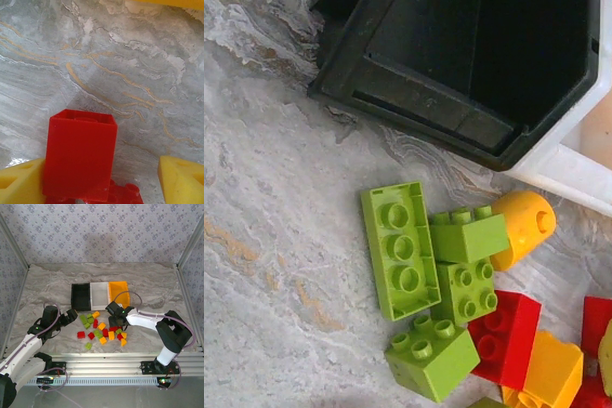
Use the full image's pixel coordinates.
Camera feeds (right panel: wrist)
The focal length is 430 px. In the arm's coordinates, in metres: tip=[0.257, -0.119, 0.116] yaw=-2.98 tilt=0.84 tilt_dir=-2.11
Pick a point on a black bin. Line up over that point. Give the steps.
Black bin: pixel (489, 20)
Spot straight below the gripper: (246, 297)
Error right in the image ≈ 0.138 m
Error up in the image ≈ 0.163 m
Image right, in the arm's axes = (cos(yaw), sin(yaw)) = (cos(-2.98), sin(-2.98)) = (-0.987, -0.161)
Image up, in the arm's axes = (-sin(yaw), cos(yaw)) = (0.161, -0.987)
Move = error right × image right + error up × image up = 0.138 × (-0.987, -0.161) + 0.163 × (0.161, -0.987) = (-0.110, -0.183) m
Target = tip + move = (0.257, -0.119) + (-0.110, -0.183) = (0.147, -0.302) m
Distance to move = √((-0.110)² + (-0.183)²) = 0.214 m
Lined up before the move (within 0.02 m)? 0.214 ≥ 0.02, so no
